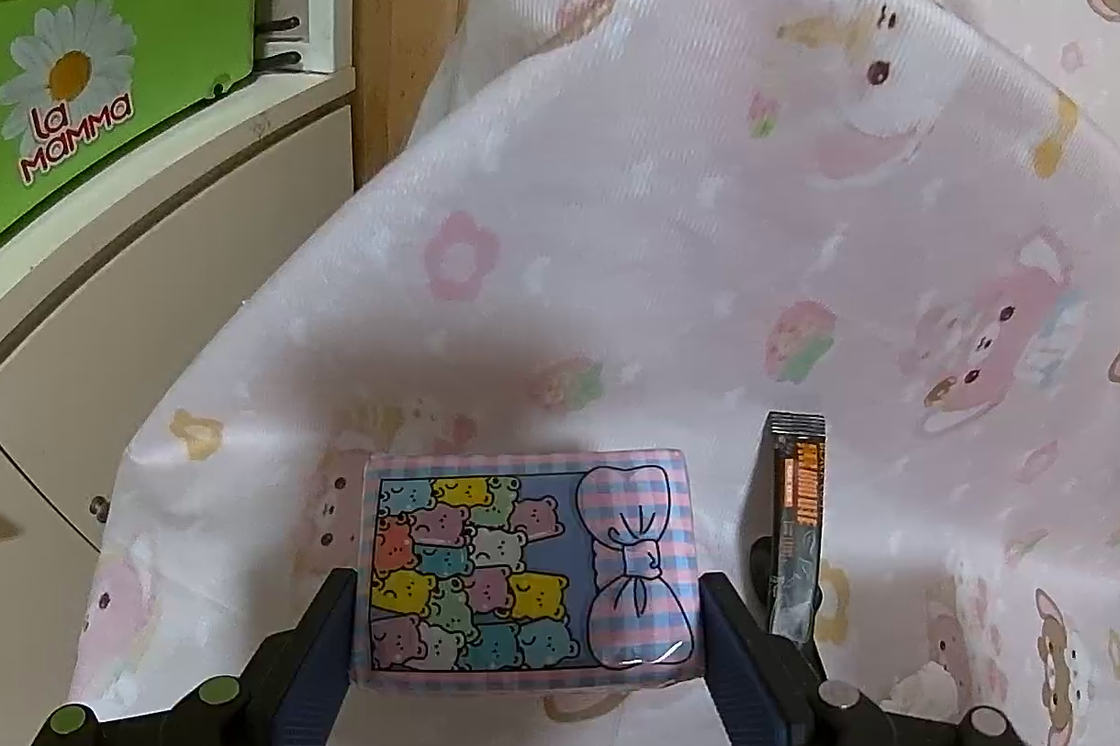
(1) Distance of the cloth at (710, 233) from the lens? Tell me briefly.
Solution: 14.9 cm.
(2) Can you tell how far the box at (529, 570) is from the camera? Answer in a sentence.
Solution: It's about 10.9 cm away.
